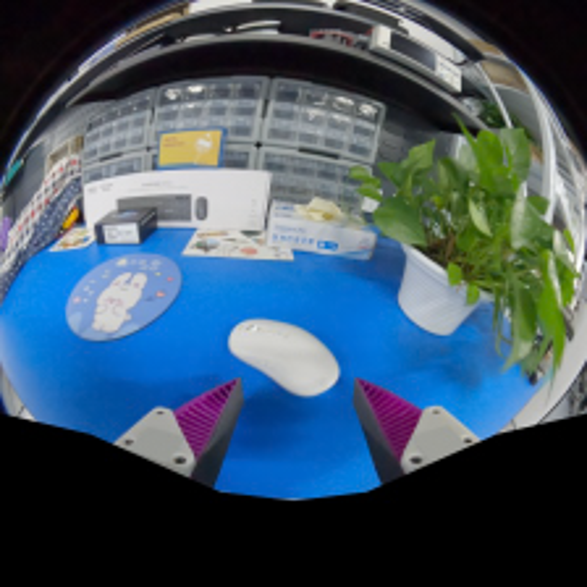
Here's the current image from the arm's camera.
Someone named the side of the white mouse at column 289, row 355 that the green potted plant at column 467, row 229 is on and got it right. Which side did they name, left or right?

Right.

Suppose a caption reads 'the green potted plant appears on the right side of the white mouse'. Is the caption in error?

No.

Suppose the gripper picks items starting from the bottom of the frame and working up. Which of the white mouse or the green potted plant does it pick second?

The green potted plant.

